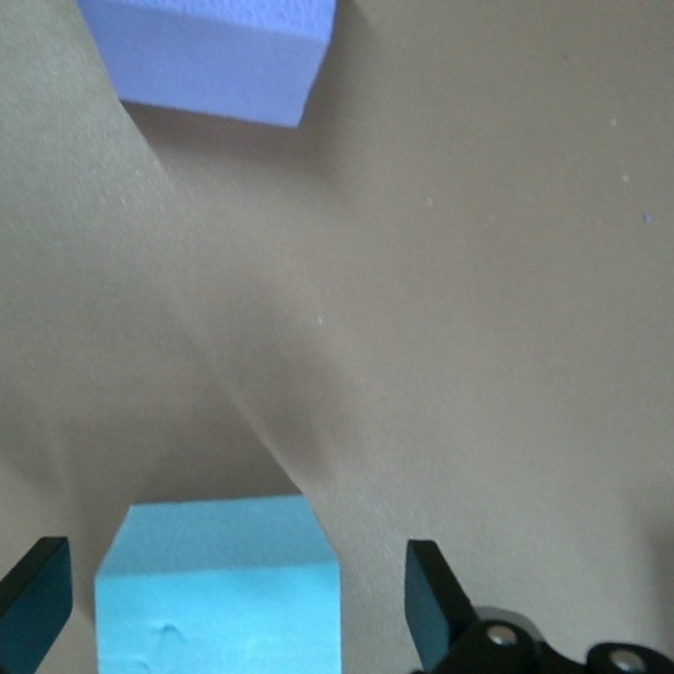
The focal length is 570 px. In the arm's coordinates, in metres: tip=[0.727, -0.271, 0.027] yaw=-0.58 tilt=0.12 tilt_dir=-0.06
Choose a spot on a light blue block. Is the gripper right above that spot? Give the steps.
Light blue block: pixel (218, 600)
Going straight down, the gripper lands at: (238, 571)
Gap right in the image ≈ -0.006 m
Gap up in the image ≈ 0.005 m (as if seen from straight overhead; perspective puts the point's pixel below the landing spot)
Image right, in the arm's axes = (cos(yaw), sin(yaw)) = (cos(-0.58), sin(-0.58)) = (0.836, -0.548)
Image up, in the arm's axes = (-sin(yaw), cos(yaw)) = (0.548, 0.836)
Move = gap right × image right + gap up × image up = -0.006 × (0.836, -0.548) + 0.005 × (0.548, 0.836) = (-0.002, 0.007) m
Goal = tip + move = (0.727, -0.271) + (-0.002, 0.007) = (0.725, -0.264) m
Distance to move = √((-0.002)² + 0.007²) = 0.007 m
Lined up (within 0.02 m)? 0.007 < 0.02, so yes
